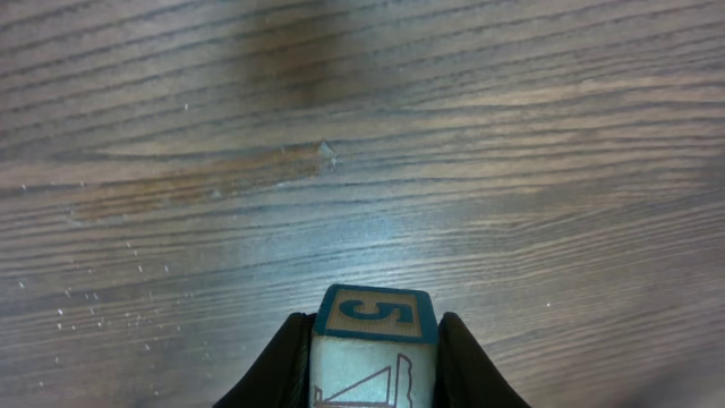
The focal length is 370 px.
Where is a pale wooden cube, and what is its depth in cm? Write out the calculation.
Position in the image: (374, 350)
Edge pixels: (310, 345), (436, 349)
Span in pixels = sqrt((436 - 310)^2 + (349 - 345)^2) = 126 px
Physical span ≈ 2.7 cm
Distance from the camera = focal length * physical span / span in pixels = 370 * 2.7 / 126 = 7.9 cm
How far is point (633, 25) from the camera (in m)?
0.162
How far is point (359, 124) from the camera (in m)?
0.168
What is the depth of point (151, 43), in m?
0.143
